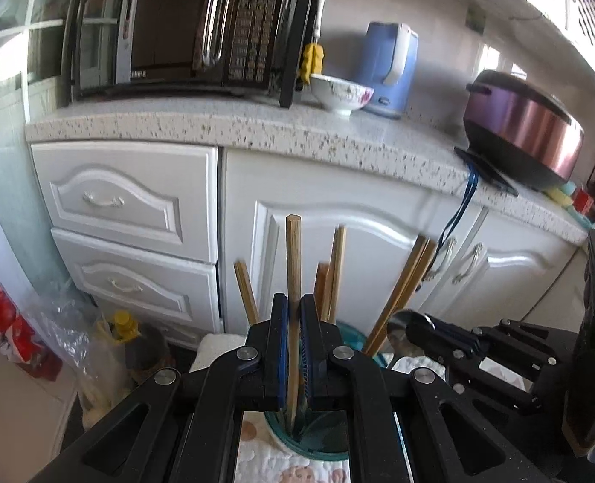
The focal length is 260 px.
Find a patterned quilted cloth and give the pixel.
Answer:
(295, 482)

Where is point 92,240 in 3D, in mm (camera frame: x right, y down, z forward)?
(-444, -2, 445)

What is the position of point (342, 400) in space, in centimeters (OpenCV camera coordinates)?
(1.4, 4.7, 6.7)

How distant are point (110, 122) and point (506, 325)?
52.9cm

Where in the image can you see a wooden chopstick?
(293,260)

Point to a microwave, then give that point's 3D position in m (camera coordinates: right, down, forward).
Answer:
[184, 26], at (-0.187, -0.360, 0.298)

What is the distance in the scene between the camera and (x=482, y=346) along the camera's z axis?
134 millimetres

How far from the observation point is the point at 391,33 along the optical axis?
0.426 metres

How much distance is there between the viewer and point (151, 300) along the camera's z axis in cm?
52.9

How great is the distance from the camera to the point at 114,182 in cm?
36.3

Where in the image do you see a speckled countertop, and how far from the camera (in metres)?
[252, 128], 0.312 metres

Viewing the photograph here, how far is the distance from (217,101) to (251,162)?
14.0cm

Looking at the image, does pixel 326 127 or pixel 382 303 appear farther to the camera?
pixel 382 303

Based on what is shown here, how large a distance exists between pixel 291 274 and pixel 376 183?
289mm

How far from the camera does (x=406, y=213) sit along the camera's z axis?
39.8cm

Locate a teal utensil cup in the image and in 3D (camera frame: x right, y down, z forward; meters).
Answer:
(308, 443), at (0.010, 0.163, 0.166)

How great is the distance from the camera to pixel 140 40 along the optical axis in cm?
30.8

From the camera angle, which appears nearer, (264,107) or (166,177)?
(166,177)

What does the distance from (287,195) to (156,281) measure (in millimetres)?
331

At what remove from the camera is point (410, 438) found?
0.176 ft

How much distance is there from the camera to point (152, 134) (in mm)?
317

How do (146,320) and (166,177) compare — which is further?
(146,320)
